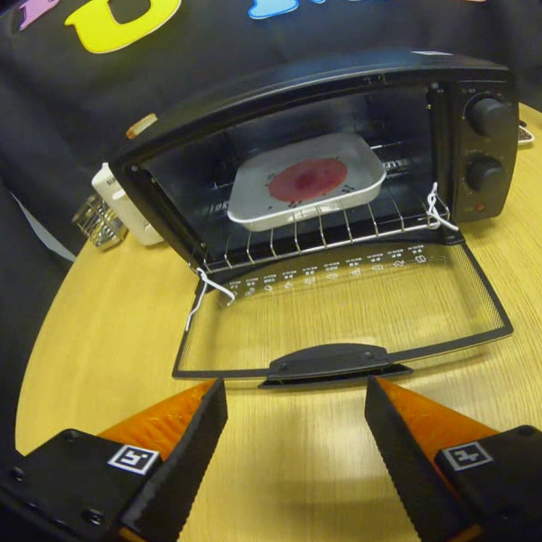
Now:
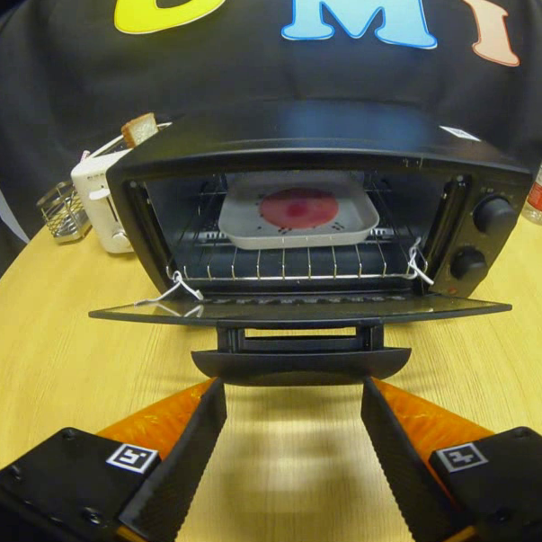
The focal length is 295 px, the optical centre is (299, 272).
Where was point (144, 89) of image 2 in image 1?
[141, 97]
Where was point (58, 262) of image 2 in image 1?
[104, 268]
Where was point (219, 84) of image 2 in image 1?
[209, 74]
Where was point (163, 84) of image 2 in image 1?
[157, 87]
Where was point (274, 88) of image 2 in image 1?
[263, 64]
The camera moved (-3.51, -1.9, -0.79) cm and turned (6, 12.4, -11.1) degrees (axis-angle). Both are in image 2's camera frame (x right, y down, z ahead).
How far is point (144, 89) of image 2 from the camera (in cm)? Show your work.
Same point in image 1: (141, 97)
Lens distortion: too large to triangulate
Depth ≈ 48.2 cm
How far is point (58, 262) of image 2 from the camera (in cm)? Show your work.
Same point in image 1: (104, 268)
Lens distortion: too large to triangulate
Depth ≈ 35.6 cm
